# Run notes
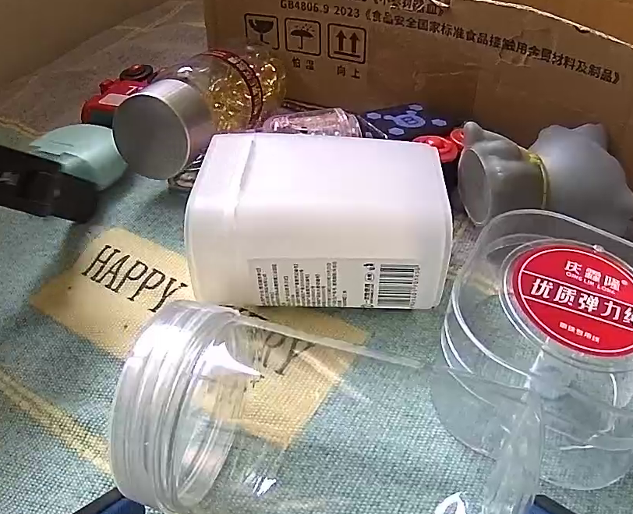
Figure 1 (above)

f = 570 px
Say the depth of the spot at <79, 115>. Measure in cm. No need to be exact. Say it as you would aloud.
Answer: thirty-two centimetres
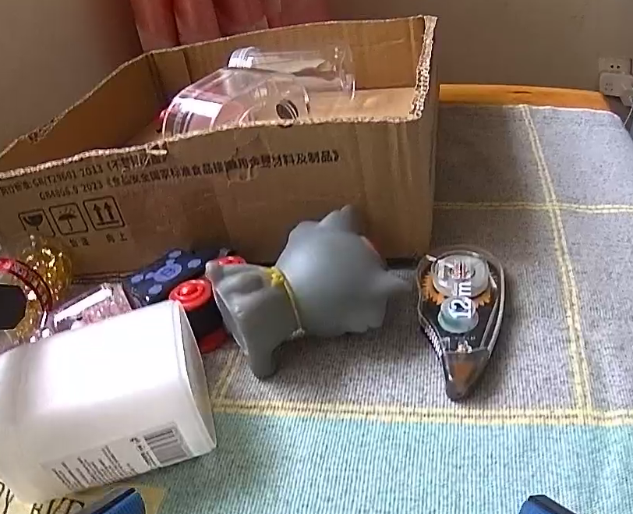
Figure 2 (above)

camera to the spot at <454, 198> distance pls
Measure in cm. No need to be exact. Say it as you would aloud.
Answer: thirty-four centimetres
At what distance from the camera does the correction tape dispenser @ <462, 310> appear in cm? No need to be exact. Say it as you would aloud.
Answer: twenty-four centimetres
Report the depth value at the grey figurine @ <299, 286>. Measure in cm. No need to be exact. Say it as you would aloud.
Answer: twenty-three centimetres
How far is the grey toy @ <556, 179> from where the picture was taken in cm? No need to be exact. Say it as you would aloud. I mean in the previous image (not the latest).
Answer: twenty-one centimetres
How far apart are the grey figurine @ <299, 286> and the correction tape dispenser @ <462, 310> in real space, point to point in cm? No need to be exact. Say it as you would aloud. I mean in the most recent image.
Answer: seven centimetres
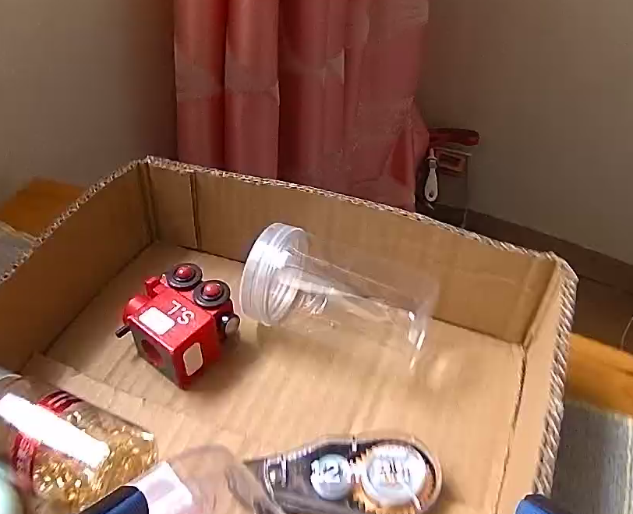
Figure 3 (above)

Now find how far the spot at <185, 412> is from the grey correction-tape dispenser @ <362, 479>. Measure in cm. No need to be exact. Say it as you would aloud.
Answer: nine centimetres
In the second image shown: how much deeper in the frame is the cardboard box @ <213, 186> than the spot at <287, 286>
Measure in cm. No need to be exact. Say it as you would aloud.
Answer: four centimetres
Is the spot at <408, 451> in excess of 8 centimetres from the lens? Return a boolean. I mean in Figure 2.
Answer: true
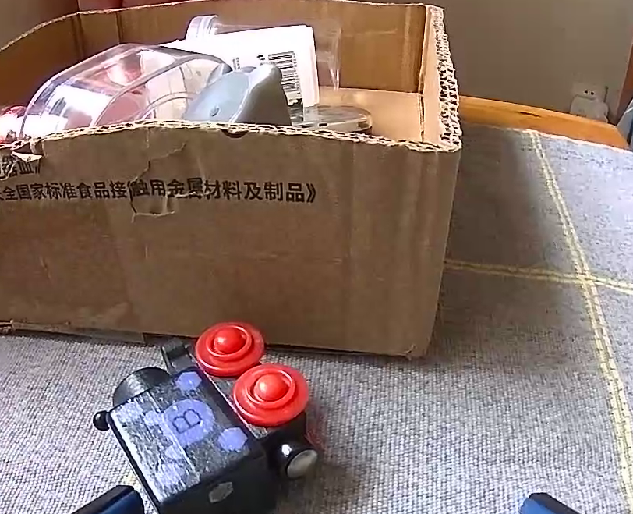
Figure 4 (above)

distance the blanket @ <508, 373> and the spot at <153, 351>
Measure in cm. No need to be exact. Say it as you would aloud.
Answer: twelve centimetres
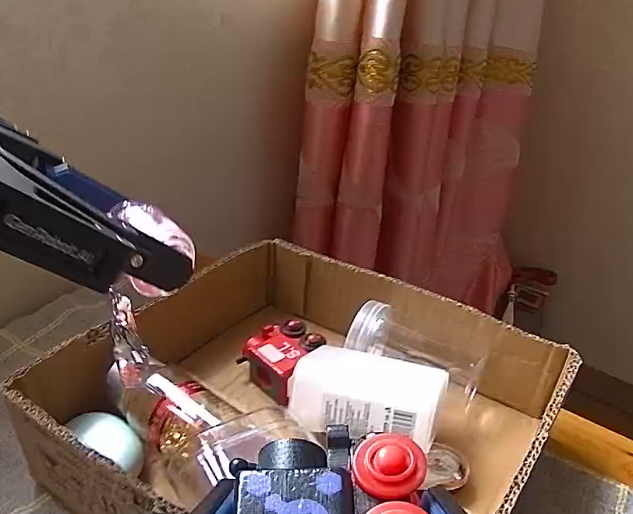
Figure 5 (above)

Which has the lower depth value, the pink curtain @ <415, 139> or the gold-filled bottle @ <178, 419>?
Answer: the gold-filled bottle
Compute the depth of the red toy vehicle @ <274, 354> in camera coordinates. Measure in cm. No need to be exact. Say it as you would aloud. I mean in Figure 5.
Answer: thirty-eight centimetres
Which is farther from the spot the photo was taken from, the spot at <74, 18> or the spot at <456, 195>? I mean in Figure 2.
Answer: the spot at <74, 18>
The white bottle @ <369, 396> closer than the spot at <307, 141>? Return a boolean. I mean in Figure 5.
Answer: true
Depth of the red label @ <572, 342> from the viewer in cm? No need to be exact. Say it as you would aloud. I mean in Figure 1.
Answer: fourteen centimetres
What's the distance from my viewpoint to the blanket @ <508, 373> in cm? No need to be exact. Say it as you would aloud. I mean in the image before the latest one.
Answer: nineteen centimetres
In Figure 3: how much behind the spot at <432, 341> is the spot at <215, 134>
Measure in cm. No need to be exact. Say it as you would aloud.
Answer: thirty-one centimetres
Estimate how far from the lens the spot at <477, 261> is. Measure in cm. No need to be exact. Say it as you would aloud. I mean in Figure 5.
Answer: one hundred four centimetres
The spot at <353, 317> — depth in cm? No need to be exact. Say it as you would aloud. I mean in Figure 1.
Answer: twenty centimetres
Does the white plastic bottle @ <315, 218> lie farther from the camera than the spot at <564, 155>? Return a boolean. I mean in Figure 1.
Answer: false
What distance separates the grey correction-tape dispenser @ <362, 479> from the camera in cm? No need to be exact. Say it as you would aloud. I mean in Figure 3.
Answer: twenty-two centimetres
